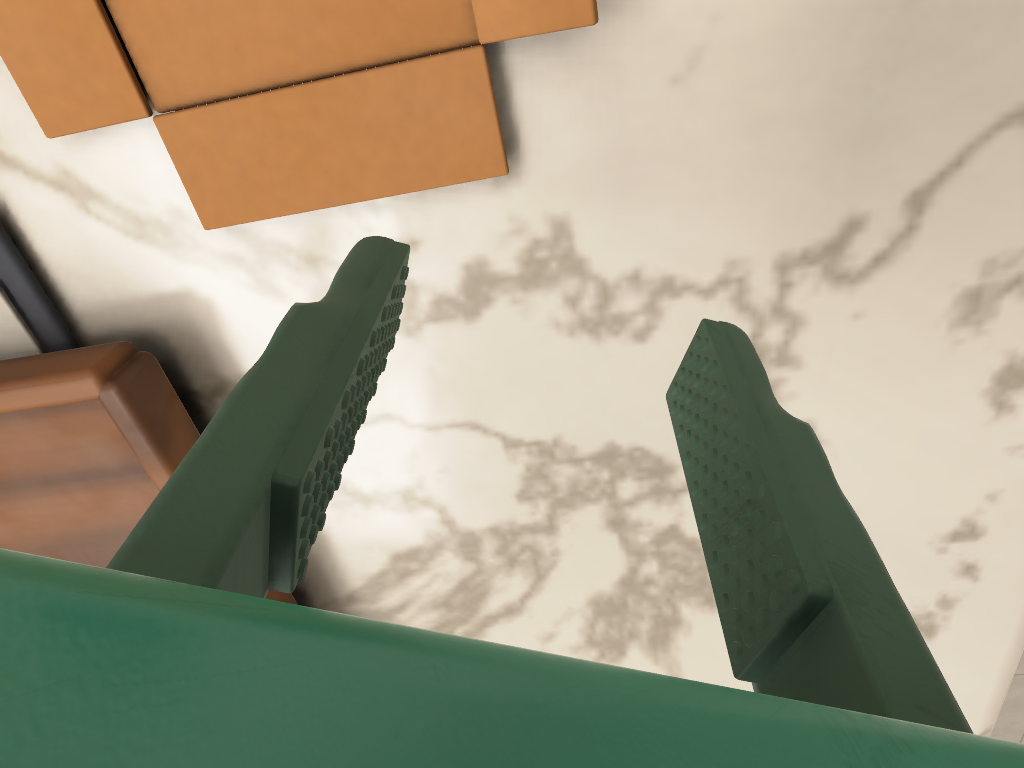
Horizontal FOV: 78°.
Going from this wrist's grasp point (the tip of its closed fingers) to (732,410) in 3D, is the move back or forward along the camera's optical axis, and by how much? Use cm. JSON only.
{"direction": "back", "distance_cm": 3.3}

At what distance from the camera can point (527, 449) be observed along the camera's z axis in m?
0.254

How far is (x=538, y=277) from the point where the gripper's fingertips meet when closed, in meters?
0.071

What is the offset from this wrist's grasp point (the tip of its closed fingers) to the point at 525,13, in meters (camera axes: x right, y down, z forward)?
(-0.005, -0.075, 0.013)

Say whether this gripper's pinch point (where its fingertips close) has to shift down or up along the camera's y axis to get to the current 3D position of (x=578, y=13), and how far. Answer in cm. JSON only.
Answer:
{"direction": "up", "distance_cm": 7.1}

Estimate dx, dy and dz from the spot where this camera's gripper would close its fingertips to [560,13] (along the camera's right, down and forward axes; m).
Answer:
(0.004, -0.073, 0.009)

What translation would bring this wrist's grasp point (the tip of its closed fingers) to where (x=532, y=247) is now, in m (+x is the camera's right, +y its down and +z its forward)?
(-0.001, -0.028, 0.063)

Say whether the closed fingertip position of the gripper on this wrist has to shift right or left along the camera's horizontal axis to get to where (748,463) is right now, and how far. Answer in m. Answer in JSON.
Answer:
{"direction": "right", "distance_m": 0.030}

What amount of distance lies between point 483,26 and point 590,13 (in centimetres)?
3.1

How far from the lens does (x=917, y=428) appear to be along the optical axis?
238mm

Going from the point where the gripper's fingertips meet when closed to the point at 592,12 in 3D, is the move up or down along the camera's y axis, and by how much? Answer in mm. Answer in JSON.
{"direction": "up", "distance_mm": 70}

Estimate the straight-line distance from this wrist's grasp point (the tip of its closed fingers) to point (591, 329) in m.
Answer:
0.081

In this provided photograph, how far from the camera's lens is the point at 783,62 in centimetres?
17.5

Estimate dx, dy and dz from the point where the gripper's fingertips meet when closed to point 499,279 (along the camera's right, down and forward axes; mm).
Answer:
(-12, -18, 70)

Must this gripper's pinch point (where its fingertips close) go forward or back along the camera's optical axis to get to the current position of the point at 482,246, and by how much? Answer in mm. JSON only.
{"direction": "forward", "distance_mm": 64}

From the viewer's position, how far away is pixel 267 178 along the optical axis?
193mm

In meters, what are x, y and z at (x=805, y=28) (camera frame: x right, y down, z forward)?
(0.079, -0.095, 0.170)

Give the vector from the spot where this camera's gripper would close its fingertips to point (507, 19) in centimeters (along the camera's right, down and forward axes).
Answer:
(-0.9, -7.6, 1.7)
